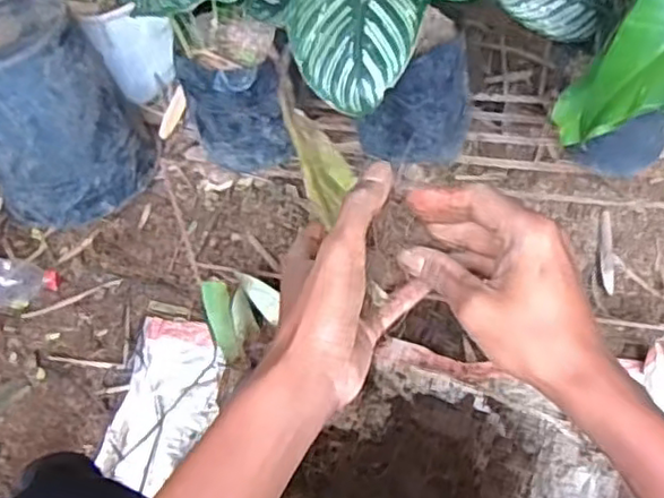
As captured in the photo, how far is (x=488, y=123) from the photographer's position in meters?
1.516

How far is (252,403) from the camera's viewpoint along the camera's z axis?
360 mm

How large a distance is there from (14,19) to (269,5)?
0.696 m

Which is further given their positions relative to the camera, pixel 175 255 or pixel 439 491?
pixel 175 255

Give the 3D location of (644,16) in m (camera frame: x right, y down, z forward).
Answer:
(0.288, -0.209, 0.689)

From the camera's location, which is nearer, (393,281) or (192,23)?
(393,281)

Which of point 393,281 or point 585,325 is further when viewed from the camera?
point 393,281

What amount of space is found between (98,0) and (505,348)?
1.477 metres

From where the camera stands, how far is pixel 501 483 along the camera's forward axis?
922 mm

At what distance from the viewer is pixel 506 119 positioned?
1510 millimetres

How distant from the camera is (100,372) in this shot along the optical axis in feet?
3.751

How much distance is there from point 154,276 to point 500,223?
0.995 m

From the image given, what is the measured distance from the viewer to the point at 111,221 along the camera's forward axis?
141.3cm

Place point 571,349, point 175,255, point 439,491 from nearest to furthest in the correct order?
point 571,349, point 439,491, point 175,255

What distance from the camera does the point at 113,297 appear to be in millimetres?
1266

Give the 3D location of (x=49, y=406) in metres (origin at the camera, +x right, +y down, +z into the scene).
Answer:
(-0.437, 0.247, 1.095)

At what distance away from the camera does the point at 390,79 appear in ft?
2.317

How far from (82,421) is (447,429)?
0.549 m

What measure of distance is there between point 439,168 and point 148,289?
606 millimetres

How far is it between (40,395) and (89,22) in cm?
78.1

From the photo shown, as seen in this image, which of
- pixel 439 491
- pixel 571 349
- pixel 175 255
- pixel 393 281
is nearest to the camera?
pixel 571 349

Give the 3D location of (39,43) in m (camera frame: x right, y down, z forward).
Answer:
(-0.481, -0.328, 1.256)

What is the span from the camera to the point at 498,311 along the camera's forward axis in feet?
1.229
